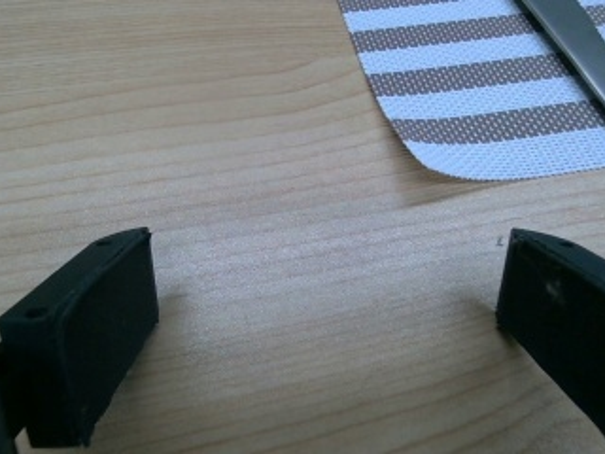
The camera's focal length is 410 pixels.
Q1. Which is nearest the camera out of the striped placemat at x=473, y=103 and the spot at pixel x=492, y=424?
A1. the spot at pixel x=492, y=424

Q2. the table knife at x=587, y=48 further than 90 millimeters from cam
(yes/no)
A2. yes

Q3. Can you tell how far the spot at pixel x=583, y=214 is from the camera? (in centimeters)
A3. ~11.7 centimeters

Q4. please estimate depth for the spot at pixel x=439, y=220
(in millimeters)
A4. ~115 millimeters

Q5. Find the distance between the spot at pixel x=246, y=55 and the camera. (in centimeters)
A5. ~14.3 centimeters

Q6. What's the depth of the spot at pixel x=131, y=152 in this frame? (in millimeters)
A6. ~123 millimeters

